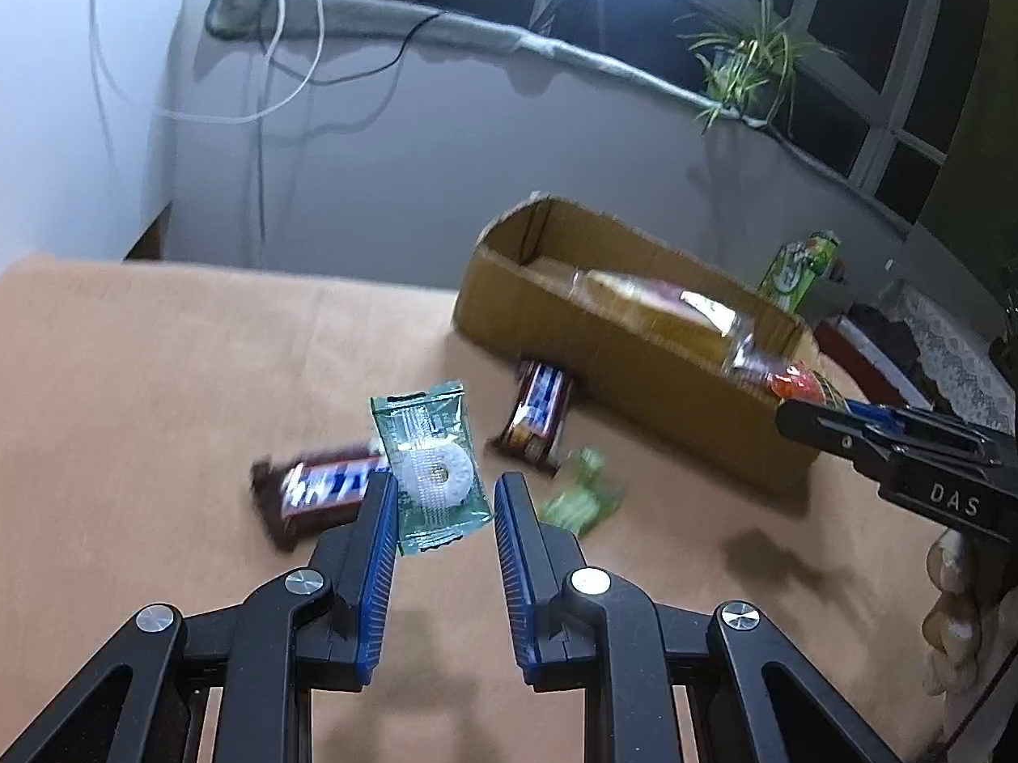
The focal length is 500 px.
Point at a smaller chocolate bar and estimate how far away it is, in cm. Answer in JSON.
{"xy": [535, 429], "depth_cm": 24.4}
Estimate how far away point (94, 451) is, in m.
0.186
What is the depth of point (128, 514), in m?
0.170
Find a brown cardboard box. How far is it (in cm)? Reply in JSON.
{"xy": [517, 308], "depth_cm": 28.5}
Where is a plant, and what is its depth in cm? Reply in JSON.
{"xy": [750, 67], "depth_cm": 56.6}
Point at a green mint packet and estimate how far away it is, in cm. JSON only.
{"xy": [422, 429], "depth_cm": 12.4}
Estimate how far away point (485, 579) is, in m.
0.193
